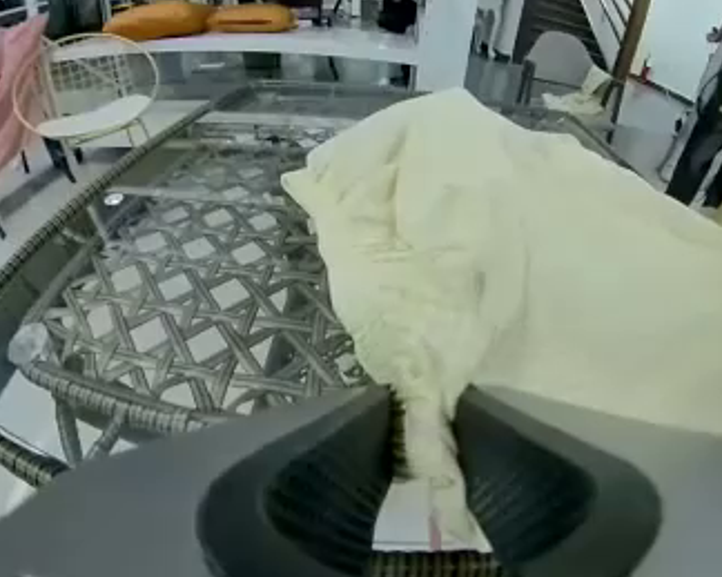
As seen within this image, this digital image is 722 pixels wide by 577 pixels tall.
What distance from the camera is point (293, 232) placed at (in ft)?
0.867

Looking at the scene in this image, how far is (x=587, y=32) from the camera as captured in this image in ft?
10.039

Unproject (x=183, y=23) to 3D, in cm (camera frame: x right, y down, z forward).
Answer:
(-76.0, -101.8, 103.5)

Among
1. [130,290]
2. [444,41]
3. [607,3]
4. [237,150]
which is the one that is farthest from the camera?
[607,3]

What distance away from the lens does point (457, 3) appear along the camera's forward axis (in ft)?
3.963

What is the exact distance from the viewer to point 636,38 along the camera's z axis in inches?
93.05

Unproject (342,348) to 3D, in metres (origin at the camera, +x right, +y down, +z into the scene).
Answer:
(-0.011, 0.034, 0.193)

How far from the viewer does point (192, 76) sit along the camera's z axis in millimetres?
1911

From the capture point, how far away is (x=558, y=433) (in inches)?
2.75

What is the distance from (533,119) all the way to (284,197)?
0.456 metres

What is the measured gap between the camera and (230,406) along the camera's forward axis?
16.9cm

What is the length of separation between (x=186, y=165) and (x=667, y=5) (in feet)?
18.938

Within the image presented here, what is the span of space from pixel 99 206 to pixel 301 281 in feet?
0.713

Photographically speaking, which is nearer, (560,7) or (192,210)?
(192,210)

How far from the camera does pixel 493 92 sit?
2.290 metres

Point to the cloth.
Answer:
(564, 257)

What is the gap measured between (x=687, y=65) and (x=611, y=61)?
3.466 feet

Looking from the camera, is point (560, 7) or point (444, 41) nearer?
point (444, 41)
